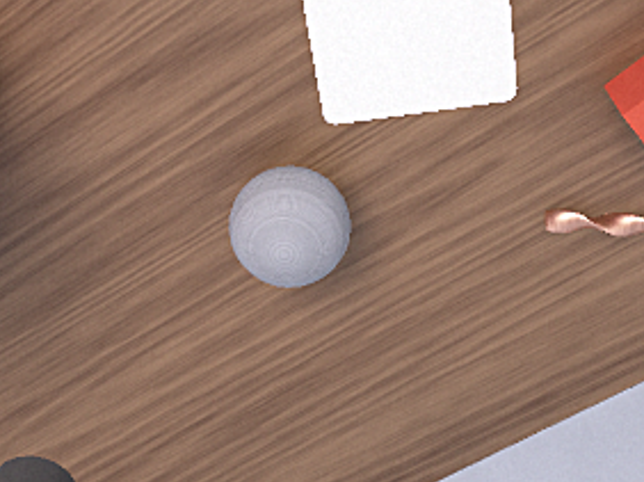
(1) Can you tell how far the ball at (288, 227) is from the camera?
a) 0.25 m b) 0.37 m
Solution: a
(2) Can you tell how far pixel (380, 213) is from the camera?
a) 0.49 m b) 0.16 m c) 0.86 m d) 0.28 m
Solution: d
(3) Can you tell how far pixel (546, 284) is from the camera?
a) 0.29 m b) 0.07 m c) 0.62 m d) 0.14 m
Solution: a
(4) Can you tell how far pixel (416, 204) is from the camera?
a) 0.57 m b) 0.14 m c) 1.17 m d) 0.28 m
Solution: d
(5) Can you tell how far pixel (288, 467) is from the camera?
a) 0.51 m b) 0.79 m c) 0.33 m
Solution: c
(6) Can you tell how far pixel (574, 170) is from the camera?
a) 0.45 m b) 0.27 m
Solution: b
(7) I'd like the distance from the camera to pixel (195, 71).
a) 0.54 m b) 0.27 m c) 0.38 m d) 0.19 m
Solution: b
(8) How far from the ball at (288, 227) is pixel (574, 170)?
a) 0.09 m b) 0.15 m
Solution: a
